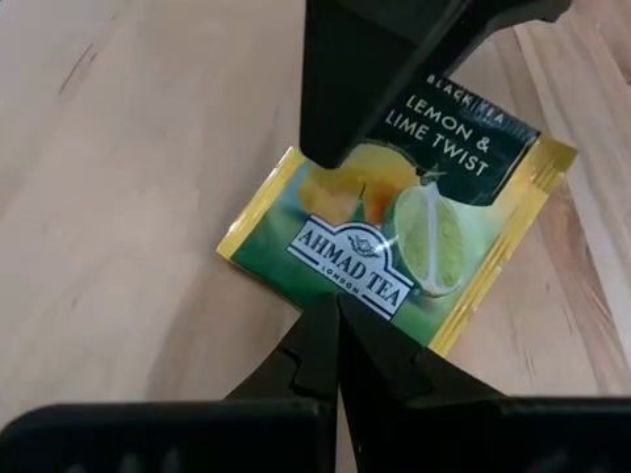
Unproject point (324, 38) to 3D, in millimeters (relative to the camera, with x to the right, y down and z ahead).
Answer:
(2, -41, 88)

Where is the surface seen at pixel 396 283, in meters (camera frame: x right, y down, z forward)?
(0.018, 0.010, 0.094)

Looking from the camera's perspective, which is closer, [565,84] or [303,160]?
[303,160]

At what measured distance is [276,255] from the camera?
0.311 ft

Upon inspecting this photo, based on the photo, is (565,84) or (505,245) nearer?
(505,245)

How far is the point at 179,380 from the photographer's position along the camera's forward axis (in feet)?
0.26

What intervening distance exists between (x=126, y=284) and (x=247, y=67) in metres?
0.08

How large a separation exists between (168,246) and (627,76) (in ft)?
0.58

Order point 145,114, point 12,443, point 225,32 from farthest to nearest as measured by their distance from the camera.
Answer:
point 225,32 → point 145,114 → point 12,443

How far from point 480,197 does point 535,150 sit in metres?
0.02

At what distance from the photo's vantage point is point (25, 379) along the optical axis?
3.06 inches

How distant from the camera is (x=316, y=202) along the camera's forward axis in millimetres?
99

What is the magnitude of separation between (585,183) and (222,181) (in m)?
0.11

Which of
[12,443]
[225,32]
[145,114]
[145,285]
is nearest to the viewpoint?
[12,443]

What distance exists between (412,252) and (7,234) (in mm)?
90

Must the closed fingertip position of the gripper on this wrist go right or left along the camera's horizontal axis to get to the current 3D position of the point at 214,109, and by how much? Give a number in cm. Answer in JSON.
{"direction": "left", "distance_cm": 3.5}

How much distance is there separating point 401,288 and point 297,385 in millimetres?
40

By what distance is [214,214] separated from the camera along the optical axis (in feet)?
0.33

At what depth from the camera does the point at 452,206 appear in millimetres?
98

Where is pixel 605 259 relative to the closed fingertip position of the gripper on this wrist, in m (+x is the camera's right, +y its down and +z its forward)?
(0.071, -0.013, 0.007)

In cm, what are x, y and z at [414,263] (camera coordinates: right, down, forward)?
(2.2, 0.6, 9.5)

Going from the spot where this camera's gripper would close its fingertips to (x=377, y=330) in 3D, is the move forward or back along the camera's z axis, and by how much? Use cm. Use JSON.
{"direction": "back", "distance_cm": 2.7}

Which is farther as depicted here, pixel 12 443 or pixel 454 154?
pixel 454 154

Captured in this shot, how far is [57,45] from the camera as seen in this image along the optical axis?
0.404 ft

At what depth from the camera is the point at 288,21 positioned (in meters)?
0.15

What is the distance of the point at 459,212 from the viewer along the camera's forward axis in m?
0.10

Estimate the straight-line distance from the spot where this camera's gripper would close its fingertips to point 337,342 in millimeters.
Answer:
32
